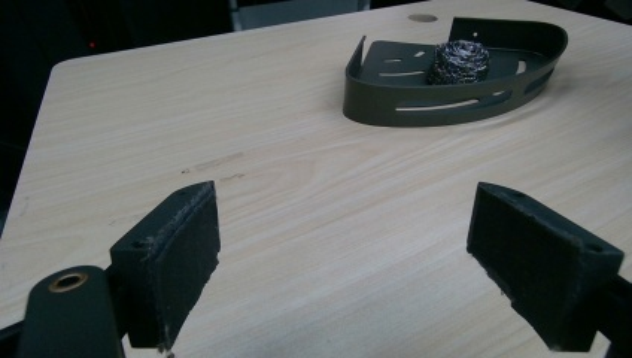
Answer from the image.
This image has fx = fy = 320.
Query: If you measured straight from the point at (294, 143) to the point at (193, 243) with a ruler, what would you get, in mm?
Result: 208 mm.
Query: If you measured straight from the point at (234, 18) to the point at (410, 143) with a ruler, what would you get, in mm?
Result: 1392 mm.
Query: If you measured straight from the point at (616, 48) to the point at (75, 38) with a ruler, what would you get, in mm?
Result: 1281 mm.
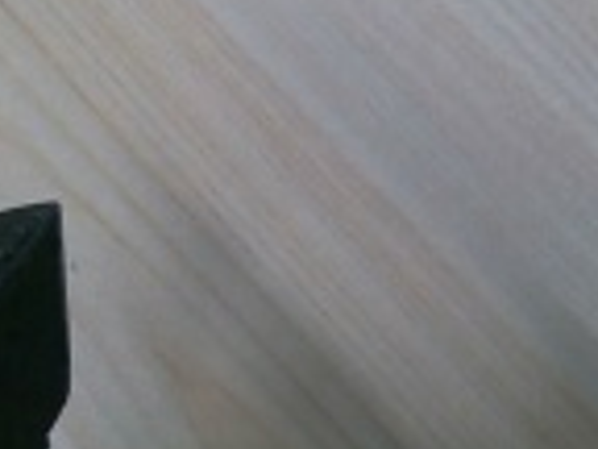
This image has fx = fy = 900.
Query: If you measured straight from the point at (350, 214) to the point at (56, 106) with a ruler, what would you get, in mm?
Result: 48 mm.
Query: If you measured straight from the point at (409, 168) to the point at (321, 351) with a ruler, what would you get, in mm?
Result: 30 mm.
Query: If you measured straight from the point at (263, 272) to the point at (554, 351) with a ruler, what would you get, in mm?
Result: 43 mm.
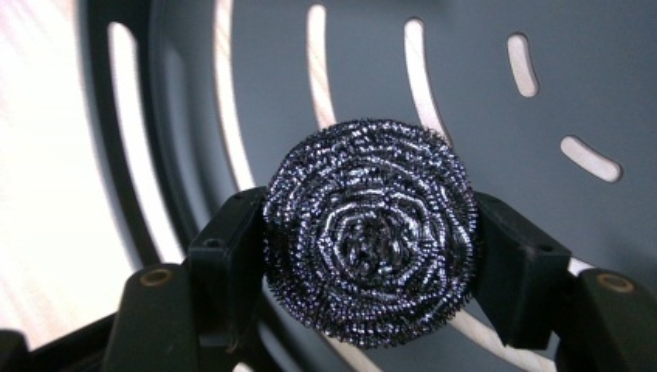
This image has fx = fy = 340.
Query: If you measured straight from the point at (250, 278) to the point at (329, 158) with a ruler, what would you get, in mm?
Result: 32 mm.
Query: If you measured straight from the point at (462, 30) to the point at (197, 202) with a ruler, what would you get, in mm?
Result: 127 mm.
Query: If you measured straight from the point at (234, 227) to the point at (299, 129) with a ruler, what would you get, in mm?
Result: 73 mm.
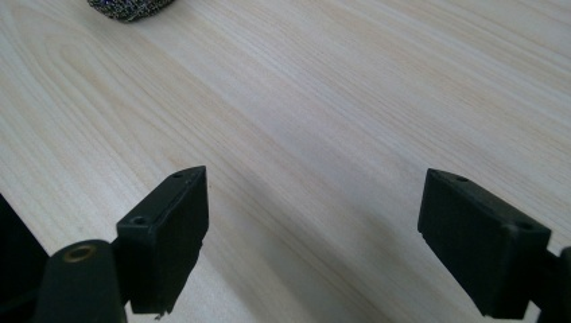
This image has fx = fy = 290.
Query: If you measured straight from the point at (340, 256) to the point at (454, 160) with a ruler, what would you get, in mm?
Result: 67 mm.
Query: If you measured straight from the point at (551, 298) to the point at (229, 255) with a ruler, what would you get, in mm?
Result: 103 mm.
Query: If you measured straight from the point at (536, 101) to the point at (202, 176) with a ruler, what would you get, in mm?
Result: 153 mm.
